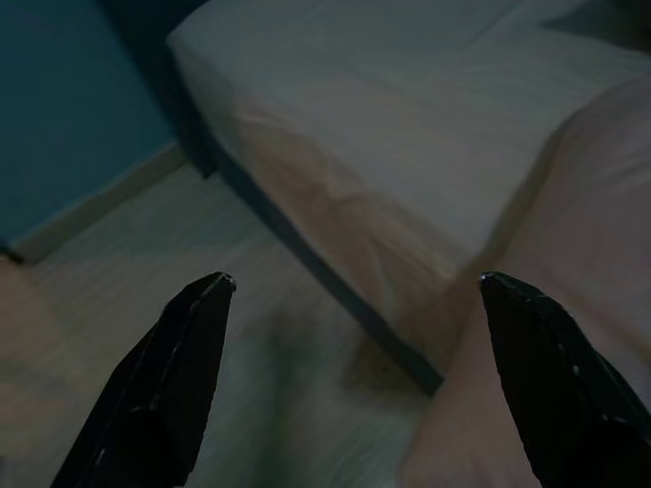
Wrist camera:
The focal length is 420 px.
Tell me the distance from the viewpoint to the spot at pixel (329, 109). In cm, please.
51.4
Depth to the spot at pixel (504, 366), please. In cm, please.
9.7
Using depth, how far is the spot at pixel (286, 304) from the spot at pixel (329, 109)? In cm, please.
46.1
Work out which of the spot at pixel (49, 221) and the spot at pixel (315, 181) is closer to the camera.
spot at pixel (315, 181)
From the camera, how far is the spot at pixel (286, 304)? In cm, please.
85.8
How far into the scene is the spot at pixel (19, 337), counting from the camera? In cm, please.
88.1
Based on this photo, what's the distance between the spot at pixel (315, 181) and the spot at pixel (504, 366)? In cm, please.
46.4
